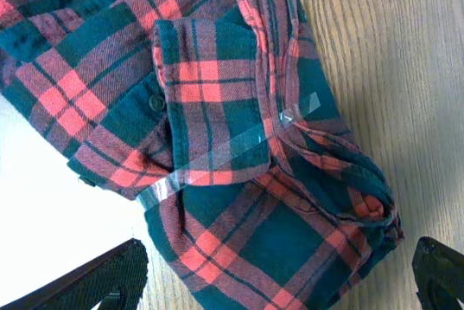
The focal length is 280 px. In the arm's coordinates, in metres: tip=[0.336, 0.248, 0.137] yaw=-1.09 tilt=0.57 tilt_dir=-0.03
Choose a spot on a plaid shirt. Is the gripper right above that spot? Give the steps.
Plaid shirt: at (143, 79)
Where the gripper would land: (227, 207)
Error right in the image ≈ -0.054 m
Error up in the image ≈ 0.084 m
Image right, in the arm's axes = (cos(yaw), sin(yaw)) = (cos(-1.09), sin(-1.09)) = (0.462, -0.887)
Image up, in the arm's axes = (-sin(yaw), cos(yaw)) = (0.887, 0.462)
Move = error right × image right + error up × image up = -0.054 × (0.462, -0.887) + 0.084 × (0.887, 0.462) = (0.050, 0.087) m
Goal = tip + move = (0.336, 0.248) + (0.050, 0.087) = (0.386, 0.335) m
Distance to move = √(0.050² + 0.087²) = 0.100 m
Lined up (within 0.02 m)? 0.100 ≥ 0.02, so no
